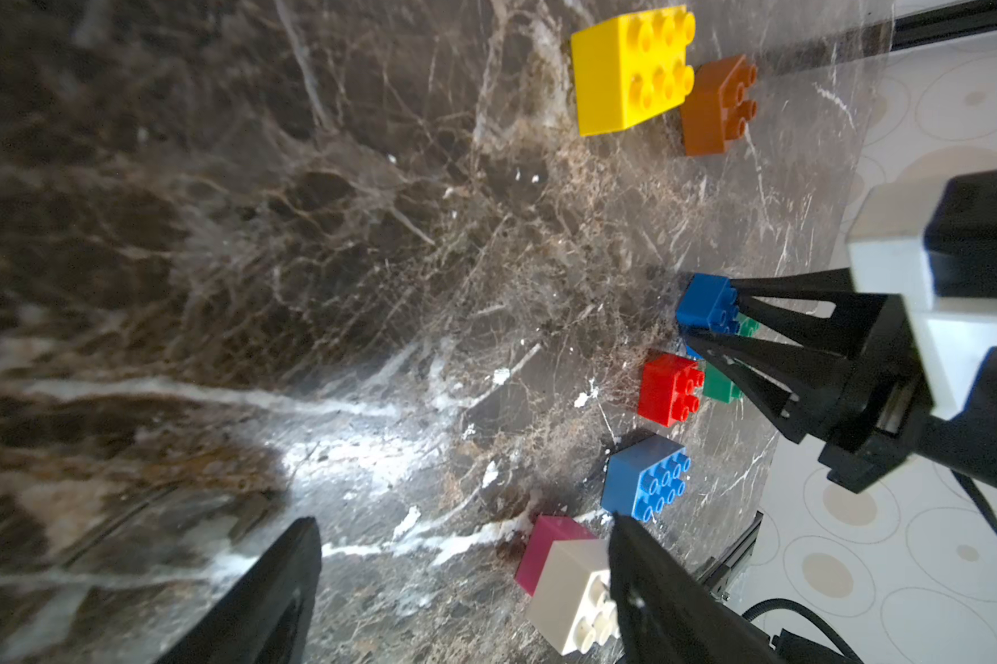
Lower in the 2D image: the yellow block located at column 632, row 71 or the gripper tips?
The gripper tips are lower in the 2D image.
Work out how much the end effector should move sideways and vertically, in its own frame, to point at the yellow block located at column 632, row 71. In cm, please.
Move the gripper 5.9 cm right and 10.1 cm up.
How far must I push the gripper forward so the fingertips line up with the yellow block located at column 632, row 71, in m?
That'd be 0.093 m.
